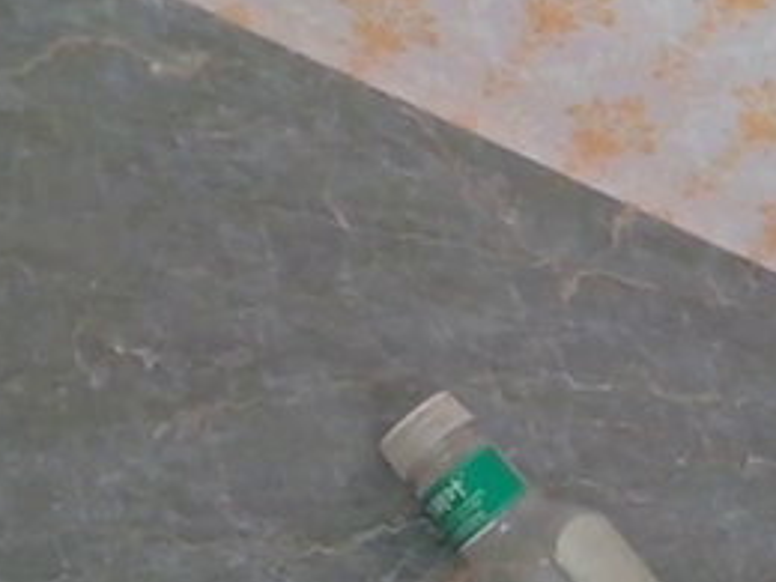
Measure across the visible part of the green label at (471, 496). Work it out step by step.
Actual size ≈ 4.1 cm
Opposite edges: (436, 526), (509, 464)
Apparent size = √((509 − 436)² + (526 − 464)²) = 96 px
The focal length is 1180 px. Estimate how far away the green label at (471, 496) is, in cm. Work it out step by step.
Depth = focal length × actual size / apparent size = 1180 × 4.1 / 96 = 50.4 cm
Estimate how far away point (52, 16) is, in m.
0.561
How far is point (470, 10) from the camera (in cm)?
61.7
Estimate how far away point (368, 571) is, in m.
0.490
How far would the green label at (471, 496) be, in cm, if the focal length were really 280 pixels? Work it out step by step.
Depth = focal length × actual size / apparent size = 280 × 4.1 / 96 = 12.0 cm
